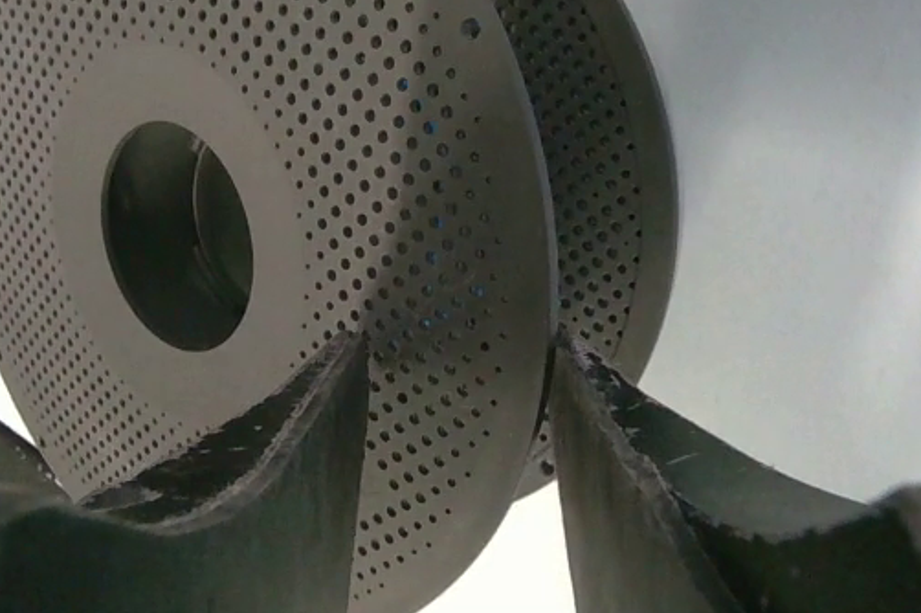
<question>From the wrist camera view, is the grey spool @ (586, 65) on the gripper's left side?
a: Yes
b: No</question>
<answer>b: No</answer>
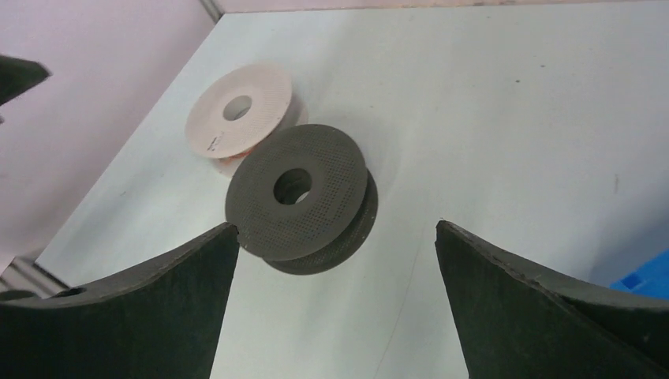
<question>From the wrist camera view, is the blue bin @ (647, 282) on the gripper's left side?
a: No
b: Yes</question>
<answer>a: No</answer>
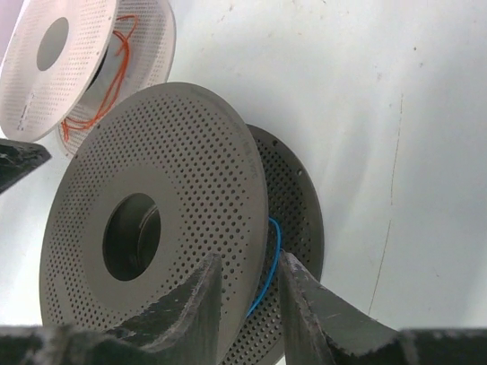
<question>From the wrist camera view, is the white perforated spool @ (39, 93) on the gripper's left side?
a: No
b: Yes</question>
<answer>b: Yes</answer>
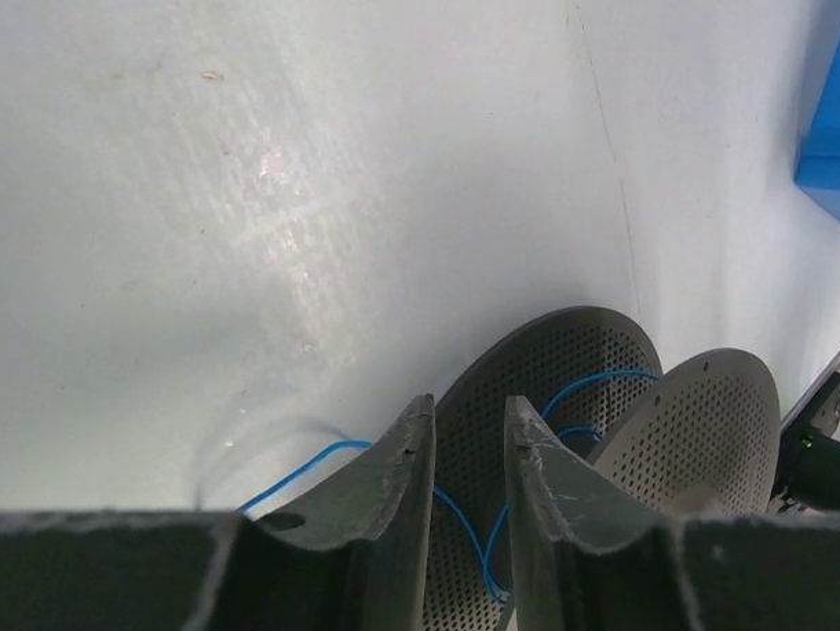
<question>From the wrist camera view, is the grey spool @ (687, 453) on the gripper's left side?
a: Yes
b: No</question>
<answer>b: No</answer>
